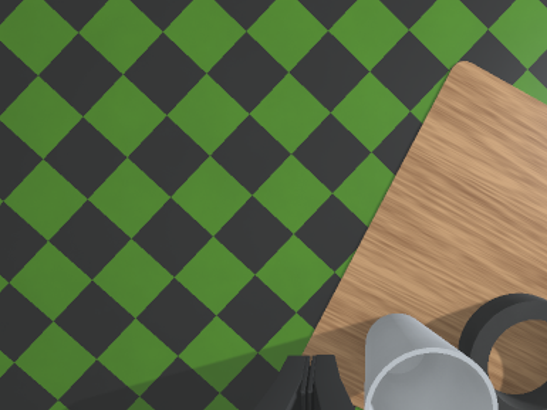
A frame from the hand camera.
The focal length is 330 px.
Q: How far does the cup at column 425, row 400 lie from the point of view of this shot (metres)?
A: 0.22 metres
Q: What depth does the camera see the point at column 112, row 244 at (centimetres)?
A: 31 centimetres
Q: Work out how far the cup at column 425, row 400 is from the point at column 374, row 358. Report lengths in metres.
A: 0.07 metres
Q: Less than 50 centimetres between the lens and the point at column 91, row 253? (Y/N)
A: Y
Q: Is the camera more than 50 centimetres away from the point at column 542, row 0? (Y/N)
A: N
